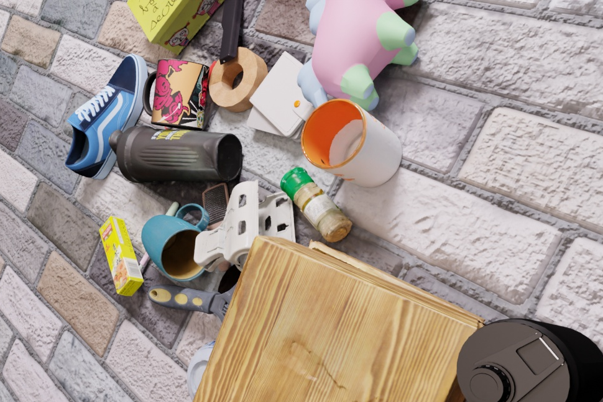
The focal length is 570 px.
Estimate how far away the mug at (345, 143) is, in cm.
68.0
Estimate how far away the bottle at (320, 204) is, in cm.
73.7
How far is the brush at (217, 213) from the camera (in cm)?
85.6
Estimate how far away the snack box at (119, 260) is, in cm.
96.2
